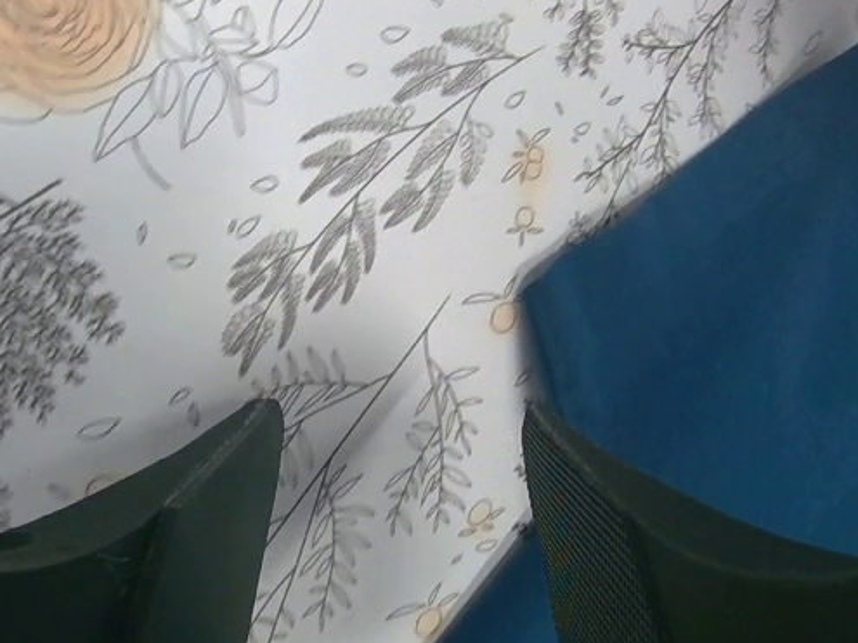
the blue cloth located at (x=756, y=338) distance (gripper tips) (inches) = 5.4
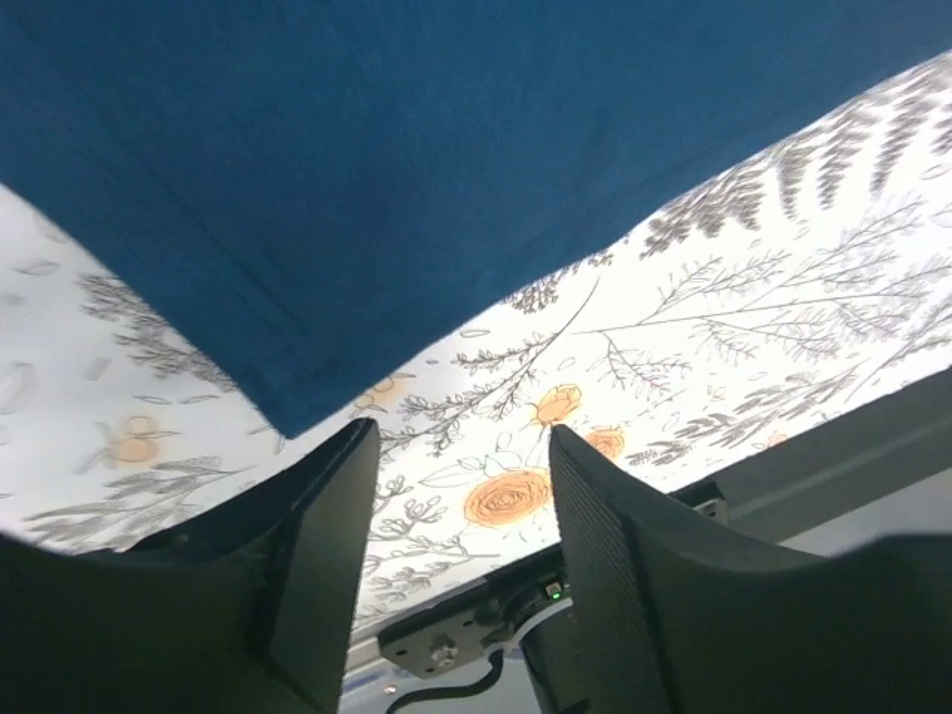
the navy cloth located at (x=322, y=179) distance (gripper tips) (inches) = 2.7
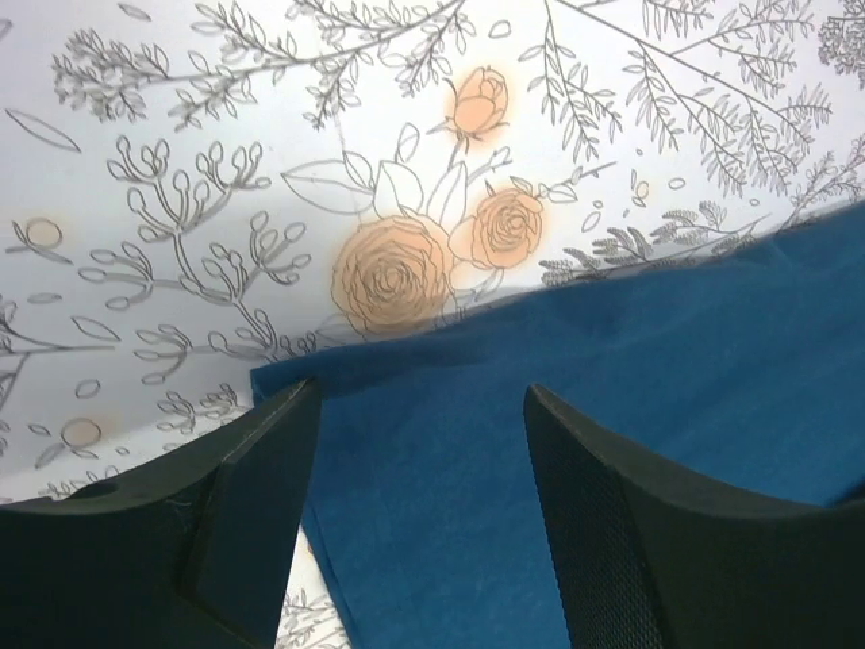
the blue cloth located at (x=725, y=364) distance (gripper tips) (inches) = 6.9
